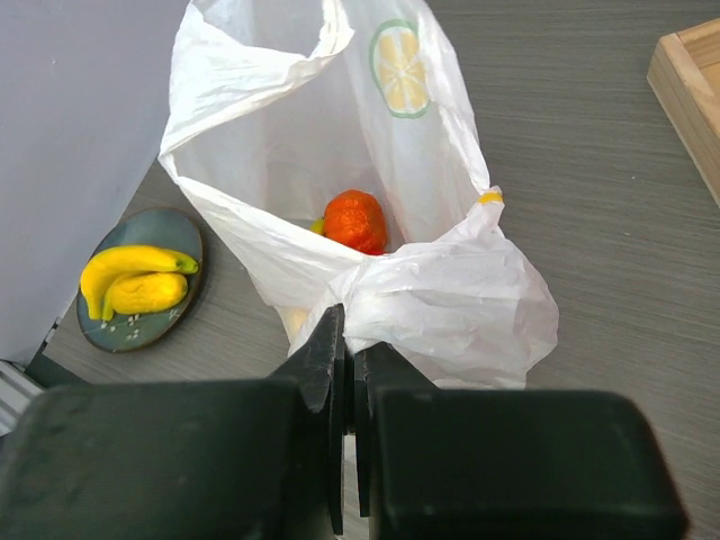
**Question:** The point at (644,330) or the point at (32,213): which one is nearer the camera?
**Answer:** the point at (644,330)

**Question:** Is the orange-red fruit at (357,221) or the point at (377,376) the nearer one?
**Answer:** the point at (377,376)

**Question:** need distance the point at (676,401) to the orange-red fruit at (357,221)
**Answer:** about 322 mm

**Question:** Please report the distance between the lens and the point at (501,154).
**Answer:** about 504 mm

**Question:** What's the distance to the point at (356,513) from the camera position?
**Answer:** about 413 mm

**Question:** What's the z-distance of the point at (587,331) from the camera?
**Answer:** about 406 mm

